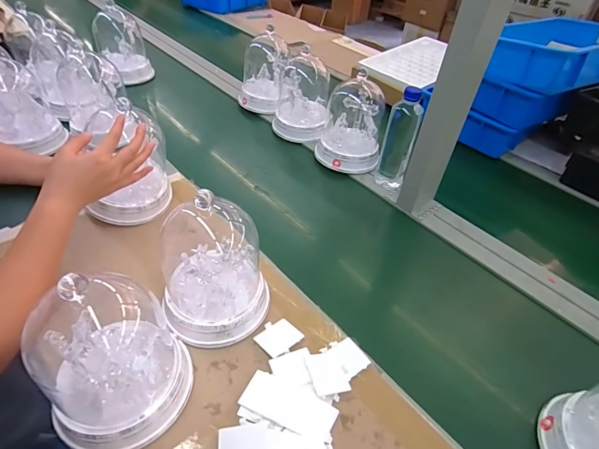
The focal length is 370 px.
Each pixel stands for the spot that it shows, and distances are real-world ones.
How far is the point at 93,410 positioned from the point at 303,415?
0.234m

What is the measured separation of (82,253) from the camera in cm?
63.8

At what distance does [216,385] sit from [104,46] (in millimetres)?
1093

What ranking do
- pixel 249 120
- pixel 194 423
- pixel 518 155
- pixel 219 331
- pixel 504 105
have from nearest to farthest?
pixel 194 423
pixel 219 331
pixel 504 105
pixel 518 155
pixel 249 120

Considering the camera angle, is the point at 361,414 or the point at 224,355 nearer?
the point at 361,414

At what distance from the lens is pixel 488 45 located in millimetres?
556

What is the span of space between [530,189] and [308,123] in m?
0.606

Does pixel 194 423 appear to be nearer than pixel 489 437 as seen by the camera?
Yes

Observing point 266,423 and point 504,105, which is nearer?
point 266,423

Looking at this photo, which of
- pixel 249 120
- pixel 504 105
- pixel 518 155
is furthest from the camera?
pixel 249 120

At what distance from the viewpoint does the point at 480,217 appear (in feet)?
3.573

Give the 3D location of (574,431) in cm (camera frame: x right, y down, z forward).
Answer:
(32.5, 24.4, 43.0)

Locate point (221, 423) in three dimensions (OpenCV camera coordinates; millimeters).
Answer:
(-92, 237, 442)

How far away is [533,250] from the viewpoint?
1067 millimetres

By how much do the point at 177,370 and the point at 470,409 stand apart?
0.449 metres

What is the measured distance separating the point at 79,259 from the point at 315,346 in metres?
0.421

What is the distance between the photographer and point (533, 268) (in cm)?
67.4

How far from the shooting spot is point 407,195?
746 millimetres

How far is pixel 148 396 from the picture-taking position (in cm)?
42.1

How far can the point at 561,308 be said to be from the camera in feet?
2.037

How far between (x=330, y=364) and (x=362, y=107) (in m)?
0.582

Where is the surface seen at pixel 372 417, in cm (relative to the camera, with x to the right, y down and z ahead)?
(9.0, 23.9, 45.6)

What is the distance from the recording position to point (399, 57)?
4.104 ft
